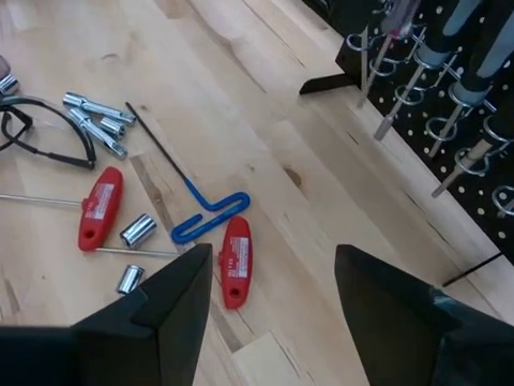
For the fingers to line up with the blue hex key at (212, 220), the hand should shift 3.7 cm to the left.
In the gripper's forward direction, the gap from the tips to the blue hex key at (212, 220) measures 17.6 cm.
